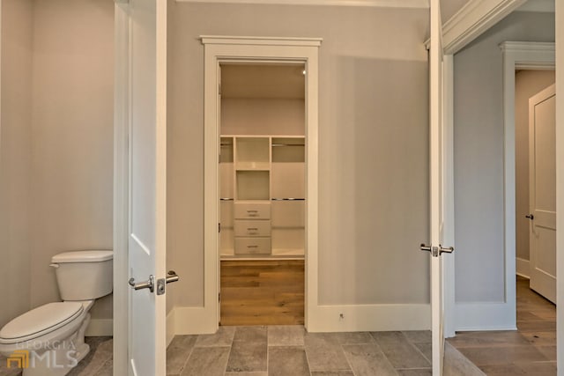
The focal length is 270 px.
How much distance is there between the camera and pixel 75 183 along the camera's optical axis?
2250 mm

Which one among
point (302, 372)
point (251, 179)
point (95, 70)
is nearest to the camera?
point (302, 372)

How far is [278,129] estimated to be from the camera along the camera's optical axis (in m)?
4.92

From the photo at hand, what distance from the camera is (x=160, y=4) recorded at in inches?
39.6

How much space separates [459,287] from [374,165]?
50.6 inches

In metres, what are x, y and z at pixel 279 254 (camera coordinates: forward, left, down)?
(4.70, 0.04, 1.17)

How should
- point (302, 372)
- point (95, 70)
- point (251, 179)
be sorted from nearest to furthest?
point (302, 372) → point (95, 70) → point (251, 179)

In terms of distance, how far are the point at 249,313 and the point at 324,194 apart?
1.41 meters

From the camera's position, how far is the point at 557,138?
115cm

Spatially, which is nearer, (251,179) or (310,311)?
(310,311)

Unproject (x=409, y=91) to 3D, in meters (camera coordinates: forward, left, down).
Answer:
(2.42, -1.14, -0.87)

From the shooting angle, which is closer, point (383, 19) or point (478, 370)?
point (478, 370)

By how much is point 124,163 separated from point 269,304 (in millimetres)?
2041

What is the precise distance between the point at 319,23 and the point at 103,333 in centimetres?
323

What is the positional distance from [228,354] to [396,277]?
1545mm

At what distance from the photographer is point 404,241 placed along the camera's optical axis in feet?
7.97

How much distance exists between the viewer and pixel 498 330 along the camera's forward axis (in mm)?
2322

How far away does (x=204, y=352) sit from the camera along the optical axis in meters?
2.04

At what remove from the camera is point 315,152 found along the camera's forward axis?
2.37 meters

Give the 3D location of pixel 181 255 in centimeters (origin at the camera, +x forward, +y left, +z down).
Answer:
(232, 86, 58)

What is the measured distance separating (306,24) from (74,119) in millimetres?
2130

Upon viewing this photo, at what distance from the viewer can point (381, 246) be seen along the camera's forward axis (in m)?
2.42
